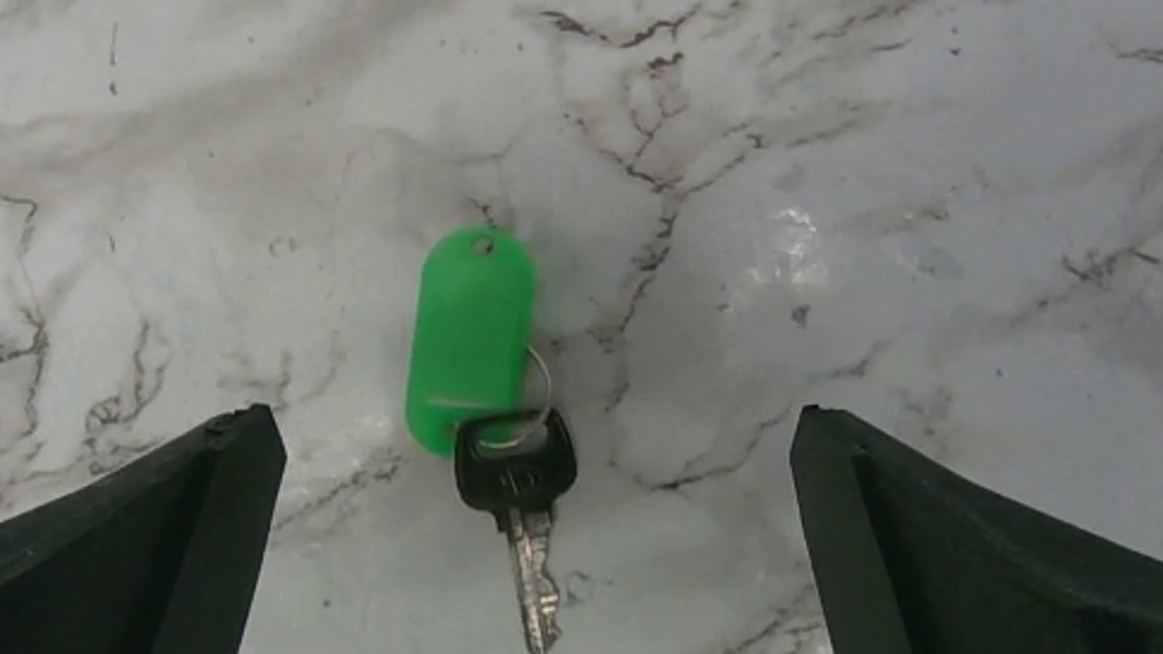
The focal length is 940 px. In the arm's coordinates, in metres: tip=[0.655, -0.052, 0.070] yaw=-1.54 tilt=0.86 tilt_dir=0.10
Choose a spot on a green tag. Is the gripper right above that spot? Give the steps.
Green tag: at (477, 271)
Spot straight below the gripper: (559, 399)
Error right in the image ≈ -0.013 m
Error up in the image ≈ 0.025 m
Image right, in the arm's axes = (cos(yaw), sin(yaw)) = (cos(-1.54), sin(-1.54)) = (0.031, -1.000)
Image up, in the arm's axes = (-sin(yaw), cos(yaw)) = (1.000, 0.031)
Move = error right × image right + error up × image up = -0.013 × (0.031, -1.000) + 0.025 × (1.000, 0.031) = (0.025, 0.014) m
New position = tip + move = (0.655, -0.052) + (0.025, 0.014) = (0.680, -0.038) m
Distance to move = √(0.025² + 0.014²) = 0.029 m
Lined up (within 0.02 m)? 0.029 ≥ 0.02, so no
